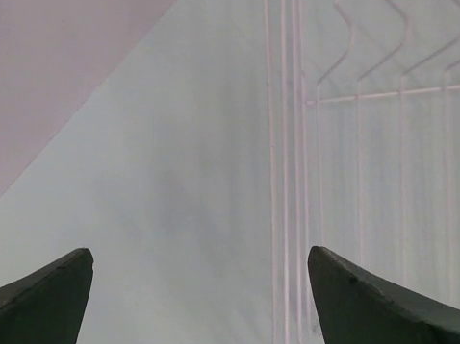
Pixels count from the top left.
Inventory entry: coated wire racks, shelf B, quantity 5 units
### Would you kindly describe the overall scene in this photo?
The view shows a mostly plain, pale grey surface with a pinkish area in the upper left corner. A light-coloured wire structure with straight and bent bars stands along the right side. Two dark gripper fingers reach in from the bottom corners.

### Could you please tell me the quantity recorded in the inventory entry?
5 units

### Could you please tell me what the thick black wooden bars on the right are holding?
The bars on the right are actually thin and pale, looking like coated wire, and nothing can be seen resting on them.

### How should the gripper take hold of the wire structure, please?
Close the fingers gently around one of the sturdier-looking bars, taking care not to bend the thin wires or catch on neighbouring ones.

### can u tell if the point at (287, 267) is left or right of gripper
Right.

